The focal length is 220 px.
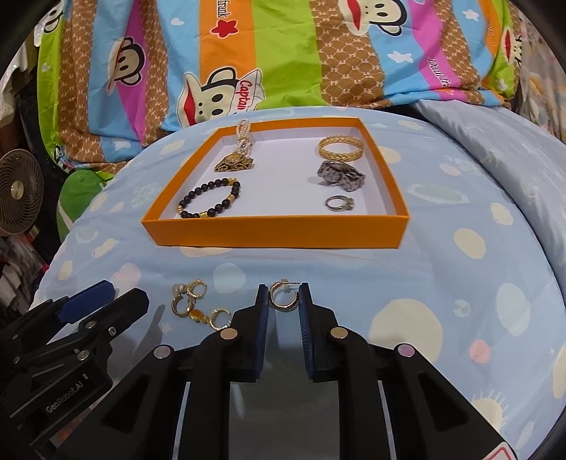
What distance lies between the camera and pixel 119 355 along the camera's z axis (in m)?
0.11

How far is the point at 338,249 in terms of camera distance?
0.15 meters

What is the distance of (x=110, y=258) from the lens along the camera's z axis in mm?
177

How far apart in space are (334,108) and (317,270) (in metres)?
0.37

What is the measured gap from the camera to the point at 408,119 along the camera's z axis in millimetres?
336

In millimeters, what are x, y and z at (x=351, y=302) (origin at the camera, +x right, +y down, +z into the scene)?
(40, 38, 123)

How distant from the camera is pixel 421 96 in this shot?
33.4 cm

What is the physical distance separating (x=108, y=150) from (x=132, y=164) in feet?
0.68

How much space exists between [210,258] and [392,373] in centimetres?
14.0

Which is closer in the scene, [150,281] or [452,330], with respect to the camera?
[452,330]

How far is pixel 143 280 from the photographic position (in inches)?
6.06

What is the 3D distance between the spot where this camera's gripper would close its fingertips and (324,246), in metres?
0.04

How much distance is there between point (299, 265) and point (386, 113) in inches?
15.57

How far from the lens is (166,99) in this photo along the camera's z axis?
0.43 metres

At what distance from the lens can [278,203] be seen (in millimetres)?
195

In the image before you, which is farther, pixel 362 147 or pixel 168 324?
pixel 362 147

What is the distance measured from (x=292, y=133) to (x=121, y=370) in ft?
1.07

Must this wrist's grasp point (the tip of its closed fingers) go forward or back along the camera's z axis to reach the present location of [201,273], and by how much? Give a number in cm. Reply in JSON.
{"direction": "forward", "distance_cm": 2.2}

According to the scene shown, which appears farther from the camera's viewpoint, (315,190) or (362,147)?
(362,147)

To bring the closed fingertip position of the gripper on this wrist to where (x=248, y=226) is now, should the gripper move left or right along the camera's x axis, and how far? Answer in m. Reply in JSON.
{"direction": "left", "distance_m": 0.025}

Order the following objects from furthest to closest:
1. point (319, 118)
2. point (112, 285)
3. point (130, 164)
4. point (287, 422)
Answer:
point (130, 164) > point (319, 118) > point (112, 285) > point (287, 422)

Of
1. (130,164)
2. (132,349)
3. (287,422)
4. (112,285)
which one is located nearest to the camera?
(287,422)

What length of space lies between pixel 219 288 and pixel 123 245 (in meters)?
0.14

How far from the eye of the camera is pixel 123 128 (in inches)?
17.15

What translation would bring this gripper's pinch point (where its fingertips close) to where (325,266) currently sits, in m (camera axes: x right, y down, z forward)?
(0.026, -0.018, 0.012)

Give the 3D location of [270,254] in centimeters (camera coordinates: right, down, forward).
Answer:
(-1.0, 1.2, 15.3)

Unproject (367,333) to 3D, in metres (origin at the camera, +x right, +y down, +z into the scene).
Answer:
(0.047, 0.053, 0.109)
